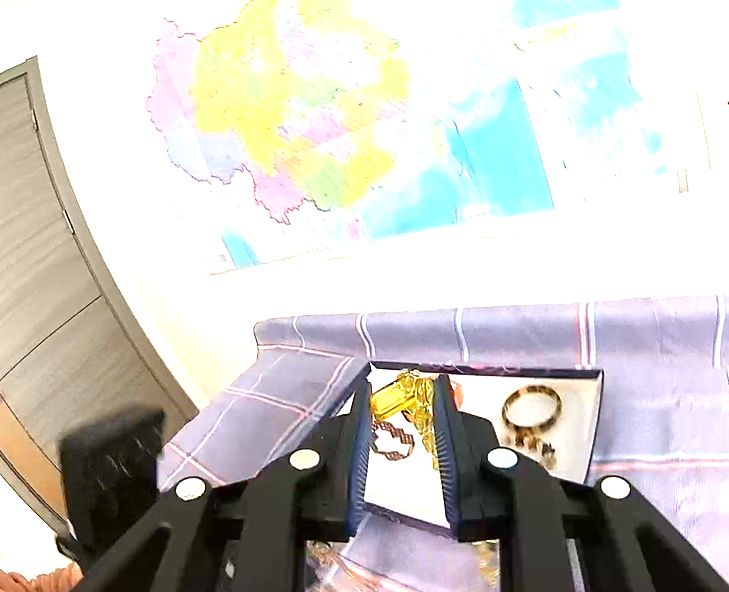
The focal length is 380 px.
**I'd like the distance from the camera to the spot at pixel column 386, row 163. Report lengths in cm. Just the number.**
43.4

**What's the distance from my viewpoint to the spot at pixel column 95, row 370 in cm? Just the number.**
119.4

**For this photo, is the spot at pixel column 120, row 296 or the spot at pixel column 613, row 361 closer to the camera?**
spot at pixel column 613, row 361

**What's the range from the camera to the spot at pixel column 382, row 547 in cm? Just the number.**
27.4

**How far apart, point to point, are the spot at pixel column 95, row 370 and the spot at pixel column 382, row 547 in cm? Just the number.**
143.4

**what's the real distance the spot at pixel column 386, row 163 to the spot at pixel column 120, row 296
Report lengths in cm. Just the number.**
134.8

